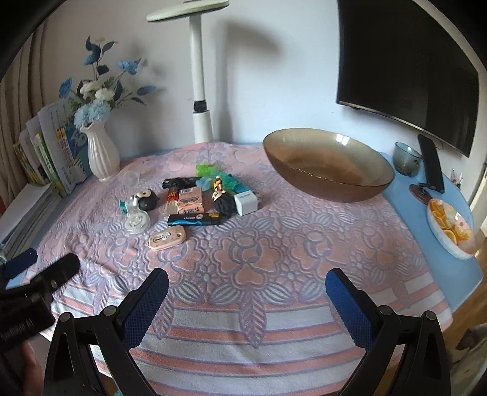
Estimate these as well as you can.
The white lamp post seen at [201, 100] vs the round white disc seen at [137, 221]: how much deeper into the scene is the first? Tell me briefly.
5.6 inches behind.
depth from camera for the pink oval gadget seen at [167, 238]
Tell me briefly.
About 8.9 inches from the camera.
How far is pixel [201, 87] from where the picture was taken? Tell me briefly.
13.9 inches or so.
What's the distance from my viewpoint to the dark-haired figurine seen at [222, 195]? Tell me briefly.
I'd estimate 11.0 inches.
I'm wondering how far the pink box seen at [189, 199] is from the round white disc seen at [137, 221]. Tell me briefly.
3.5 inches or so.
